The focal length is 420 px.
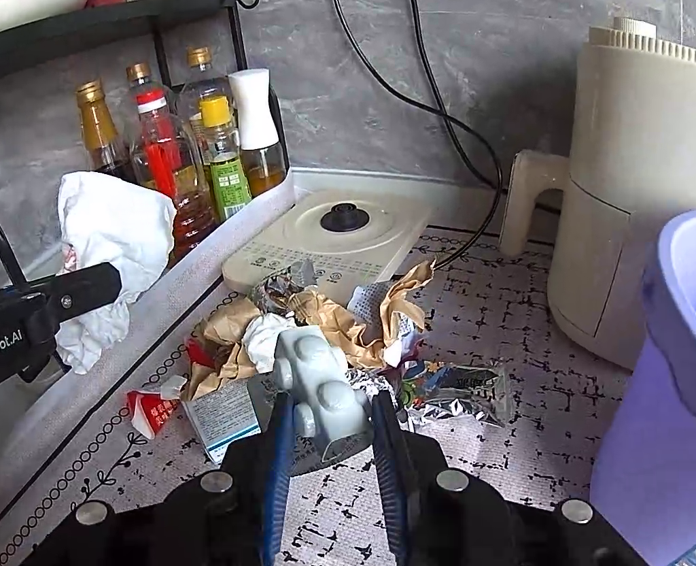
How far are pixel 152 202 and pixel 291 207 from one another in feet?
1.36

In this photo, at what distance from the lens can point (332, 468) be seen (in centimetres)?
25.8

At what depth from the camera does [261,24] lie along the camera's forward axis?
475 millimetres

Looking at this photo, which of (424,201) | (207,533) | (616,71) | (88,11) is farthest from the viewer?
(424,201)

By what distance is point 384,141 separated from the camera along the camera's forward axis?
513 mm

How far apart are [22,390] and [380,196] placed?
0.48 m

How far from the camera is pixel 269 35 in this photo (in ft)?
1.58

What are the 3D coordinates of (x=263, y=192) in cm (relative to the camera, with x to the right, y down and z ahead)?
(-11.1, -12.0, 53.5)

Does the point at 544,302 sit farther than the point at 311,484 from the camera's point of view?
Yes

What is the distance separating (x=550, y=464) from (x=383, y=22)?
474mm

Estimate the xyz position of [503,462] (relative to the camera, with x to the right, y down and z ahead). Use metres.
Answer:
(0.104, 0.118, 0.245)

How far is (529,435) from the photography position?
0.854 ft

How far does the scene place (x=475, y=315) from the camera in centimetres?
37.2

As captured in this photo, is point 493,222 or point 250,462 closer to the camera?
point 250,462

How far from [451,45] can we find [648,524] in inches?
18.50

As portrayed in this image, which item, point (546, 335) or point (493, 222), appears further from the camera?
point (493, 222)

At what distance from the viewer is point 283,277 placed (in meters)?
0.32

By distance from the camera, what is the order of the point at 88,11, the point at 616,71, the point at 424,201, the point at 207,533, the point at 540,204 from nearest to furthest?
the point at 207,533, the point at 616,71, the point at 88,11, the point at 540,204, the point at 424,201

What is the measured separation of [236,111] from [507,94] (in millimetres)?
328

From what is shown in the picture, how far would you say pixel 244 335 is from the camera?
0.29m

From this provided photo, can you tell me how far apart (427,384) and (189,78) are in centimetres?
55.5

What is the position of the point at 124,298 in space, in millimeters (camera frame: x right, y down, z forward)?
(-97, 6, 163)

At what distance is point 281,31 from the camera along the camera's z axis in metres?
0.47
